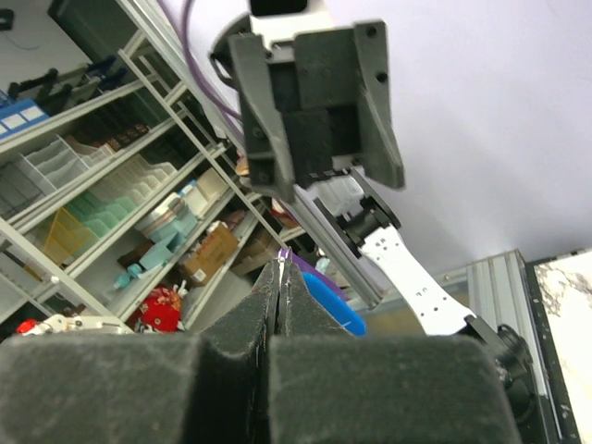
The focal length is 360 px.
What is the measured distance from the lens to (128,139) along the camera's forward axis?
2.33m

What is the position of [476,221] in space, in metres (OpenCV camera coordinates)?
(0.324, -0.004, 0.657)

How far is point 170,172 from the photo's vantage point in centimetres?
249.1

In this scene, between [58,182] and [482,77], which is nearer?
[482,77]

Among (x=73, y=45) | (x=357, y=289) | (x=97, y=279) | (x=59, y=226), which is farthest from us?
(x=73, y=45)

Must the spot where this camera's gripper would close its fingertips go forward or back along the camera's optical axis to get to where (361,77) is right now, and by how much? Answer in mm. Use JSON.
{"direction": "forward", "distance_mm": 77}

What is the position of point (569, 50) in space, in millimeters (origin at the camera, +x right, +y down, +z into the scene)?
(356, -228, 472)

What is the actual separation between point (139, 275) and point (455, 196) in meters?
1.99

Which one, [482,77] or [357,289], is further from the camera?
[357,289]

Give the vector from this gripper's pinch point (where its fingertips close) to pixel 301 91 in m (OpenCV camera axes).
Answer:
(0.008, -0.109, 0.096)

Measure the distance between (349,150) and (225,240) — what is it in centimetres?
229.9

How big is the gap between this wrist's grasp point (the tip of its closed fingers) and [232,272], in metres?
2.81

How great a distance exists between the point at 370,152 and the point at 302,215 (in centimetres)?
49.8

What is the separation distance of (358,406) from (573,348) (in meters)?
0.59

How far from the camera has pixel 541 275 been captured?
59.5 centimetres

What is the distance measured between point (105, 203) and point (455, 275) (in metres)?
1.99

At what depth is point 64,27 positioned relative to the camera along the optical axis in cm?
252.2

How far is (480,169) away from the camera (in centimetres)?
59.8

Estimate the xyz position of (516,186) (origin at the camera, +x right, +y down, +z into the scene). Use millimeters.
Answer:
(360, -62, 594)

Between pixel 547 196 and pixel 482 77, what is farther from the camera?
pixel 547 196

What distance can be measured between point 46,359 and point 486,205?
0.70 metres

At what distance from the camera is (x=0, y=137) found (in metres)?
1.71

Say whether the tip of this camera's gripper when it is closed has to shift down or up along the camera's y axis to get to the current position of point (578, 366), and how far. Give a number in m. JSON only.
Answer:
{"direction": "down", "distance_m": 0.162}

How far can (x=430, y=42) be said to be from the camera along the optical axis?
51.1 centimetres

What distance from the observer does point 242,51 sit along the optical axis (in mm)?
226

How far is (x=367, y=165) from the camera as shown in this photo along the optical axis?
23.7 cm

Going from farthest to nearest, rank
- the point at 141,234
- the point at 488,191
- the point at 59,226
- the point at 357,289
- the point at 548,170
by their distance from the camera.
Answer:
the point at 141,234
the point at 59,226
the point at 357,289
the point at 488,191
the point at 548,170
